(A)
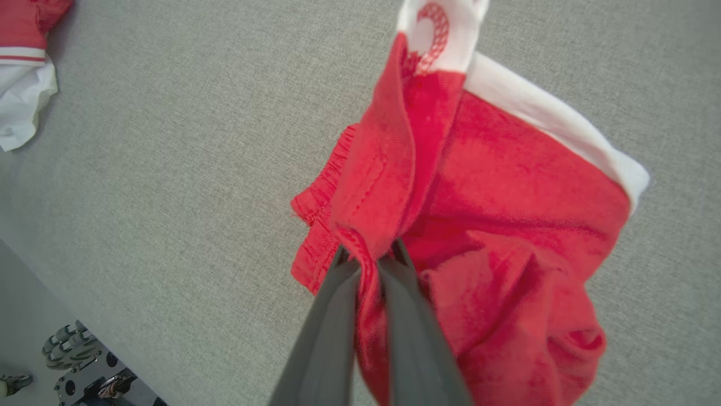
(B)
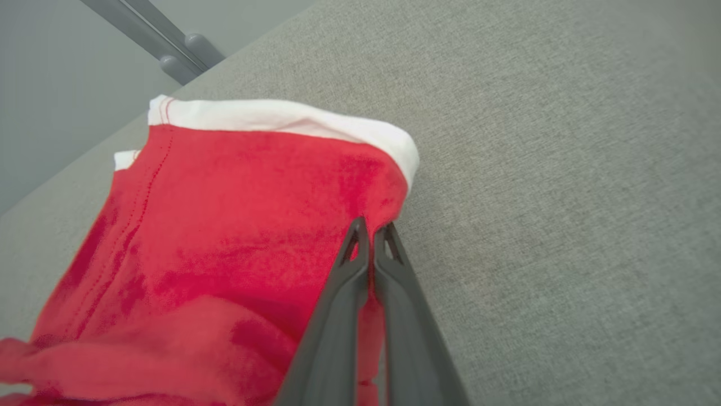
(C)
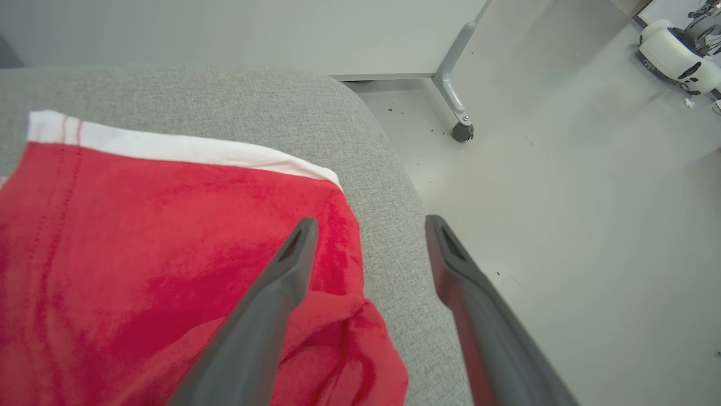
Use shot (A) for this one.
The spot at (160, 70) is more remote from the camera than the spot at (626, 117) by 6.7 cm.
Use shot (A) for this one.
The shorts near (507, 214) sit 14.4 cm from the camera.
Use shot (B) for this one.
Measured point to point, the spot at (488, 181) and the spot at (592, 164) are 4.8 cm apart.
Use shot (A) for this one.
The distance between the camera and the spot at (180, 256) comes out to 19.3 cm.
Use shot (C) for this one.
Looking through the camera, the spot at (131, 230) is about 15.0 cm away.
